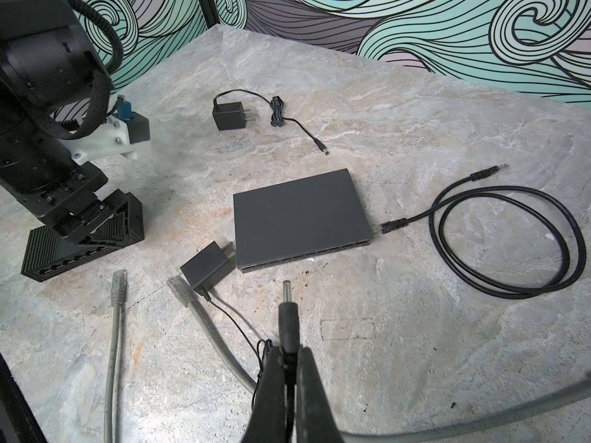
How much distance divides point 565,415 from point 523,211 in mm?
197

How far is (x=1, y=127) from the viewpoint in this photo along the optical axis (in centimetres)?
18.9

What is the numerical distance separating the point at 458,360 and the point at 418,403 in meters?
0.054

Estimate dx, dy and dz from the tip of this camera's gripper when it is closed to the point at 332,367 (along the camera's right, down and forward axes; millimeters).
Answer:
(39, 85, 152)

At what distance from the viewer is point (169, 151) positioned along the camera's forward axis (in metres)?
0.434

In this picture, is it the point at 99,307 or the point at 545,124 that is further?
the point at 545,124

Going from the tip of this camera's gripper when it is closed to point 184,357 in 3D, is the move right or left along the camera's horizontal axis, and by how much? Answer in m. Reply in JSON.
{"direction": "left", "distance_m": 0.116}

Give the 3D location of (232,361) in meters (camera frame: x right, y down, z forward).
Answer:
(-0.065, 0.136, 0.258)

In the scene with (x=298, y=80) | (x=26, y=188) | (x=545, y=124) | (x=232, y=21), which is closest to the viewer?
(x=26, y=188)

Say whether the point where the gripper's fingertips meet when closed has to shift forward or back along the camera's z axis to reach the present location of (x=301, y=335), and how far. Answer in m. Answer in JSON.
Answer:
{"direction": "forward", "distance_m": 0.170}

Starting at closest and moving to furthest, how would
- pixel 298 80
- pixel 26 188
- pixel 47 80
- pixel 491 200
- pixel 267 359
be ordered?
pixel 267 359
pixel 47 80
pixel 26 188
pixel 491 200
pixel 298 80

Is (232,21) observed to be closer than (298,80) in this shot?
No

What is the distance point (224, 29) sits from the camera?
0.657 meters

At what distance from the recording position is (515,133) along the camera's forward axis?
14.75 inches

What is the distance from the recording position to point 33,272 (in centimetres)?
30.9

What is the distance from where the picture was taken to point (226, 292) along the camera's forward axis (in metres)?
0.297

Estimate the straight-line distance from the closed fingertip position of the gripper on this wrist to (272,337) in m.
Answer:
0.185

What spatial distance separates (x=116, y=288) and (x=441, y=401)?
0.364 meters

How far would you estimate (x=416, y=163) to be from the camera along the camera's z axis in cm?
36.4

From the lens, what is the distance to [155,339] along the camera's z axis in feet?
0.909

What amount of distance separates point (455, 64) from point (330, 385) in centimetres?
54.4

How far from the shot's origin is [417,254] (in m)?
0.295

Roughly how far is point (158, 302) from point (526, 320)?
395 mm

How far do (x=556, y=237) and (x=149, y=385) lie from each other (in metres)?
0.469

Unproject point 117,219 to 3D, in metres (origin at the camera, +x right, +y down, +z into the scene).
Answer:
(-0.241, -0.003, 0.333)

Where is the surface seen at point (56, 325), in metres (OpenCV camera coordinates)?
(-0.288, 0.117, 0.296)

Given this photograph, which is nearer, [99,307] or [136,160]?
[99,307]
